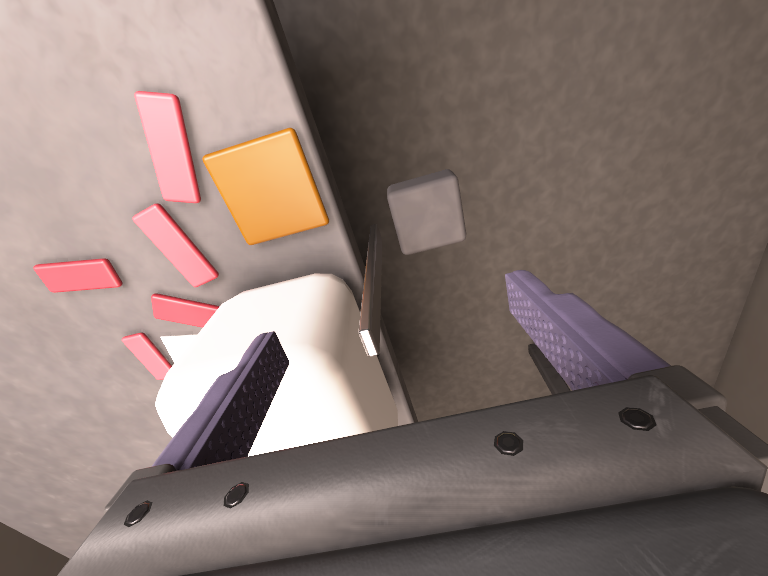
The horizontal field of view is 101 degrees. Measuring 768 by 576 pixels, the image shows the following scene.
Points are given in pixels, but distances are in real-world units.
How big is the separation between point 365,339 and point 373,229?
199 millimetres

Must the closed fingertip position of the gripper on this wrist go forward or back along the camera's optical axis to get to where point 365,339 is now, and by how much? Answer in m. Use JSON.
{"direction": "forward", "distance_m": 0.072}

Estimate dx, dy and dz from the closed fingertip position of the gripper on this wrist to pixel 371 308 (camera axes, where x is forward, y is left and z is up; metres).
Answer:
(0.092, 0.013, 0.000)

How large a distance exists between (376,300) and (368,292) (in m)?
0.01

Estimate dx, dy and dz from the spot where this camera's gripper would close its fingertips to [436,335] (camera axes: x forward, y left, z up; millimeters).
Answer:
(1338, -245, -208)

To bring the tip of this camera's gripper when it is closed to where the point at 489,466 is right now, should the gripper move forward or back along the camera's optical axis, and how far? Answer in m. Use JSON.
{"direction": "back", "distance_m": 0.101}

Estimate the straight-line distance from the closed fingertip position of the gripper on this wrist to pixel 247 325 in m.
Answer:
0.29

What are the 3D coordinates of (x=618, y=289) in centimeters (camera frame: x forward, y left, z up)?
(135.5, -100.6, -0.6)

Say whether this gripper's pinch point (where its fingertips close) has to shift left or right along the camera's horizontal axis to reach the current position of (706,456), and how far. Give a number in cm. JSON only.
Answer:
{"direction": "right", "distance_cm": 4.2}

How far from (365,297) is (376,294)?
2.1cm

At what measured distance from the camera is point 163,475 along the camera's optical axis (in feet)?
0.23

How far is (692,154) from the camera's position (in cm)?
107.8

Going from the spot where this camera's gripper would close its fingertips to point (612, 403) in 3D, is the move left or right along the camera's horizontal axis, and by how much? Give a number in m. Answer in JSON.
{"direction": "right", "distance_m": 0.037}

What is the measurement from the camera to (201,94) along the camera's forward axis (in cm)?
37.9

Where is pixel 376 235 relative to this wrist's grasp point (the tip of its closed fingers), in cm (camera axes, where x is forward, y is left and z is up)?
(22.2, 1.2, 7.8)

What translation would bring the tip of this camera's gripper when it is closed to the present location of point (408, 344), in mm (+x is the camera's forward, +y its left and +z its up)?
(1367, -115, -256)

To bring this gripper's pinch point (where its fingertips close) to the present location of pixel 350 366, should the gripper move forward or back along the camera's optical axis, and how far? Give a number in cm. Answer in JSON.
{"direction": "forward", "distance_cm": 22.1}

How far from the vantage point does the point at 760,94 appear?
0.99 m

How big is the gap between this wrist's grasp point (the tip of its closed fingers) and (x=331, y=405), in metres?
0.22

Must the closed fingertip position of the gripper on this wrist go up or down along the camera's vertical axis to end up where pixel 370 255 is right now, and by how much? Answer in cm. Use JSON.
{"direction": "up", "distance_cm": 4.9}
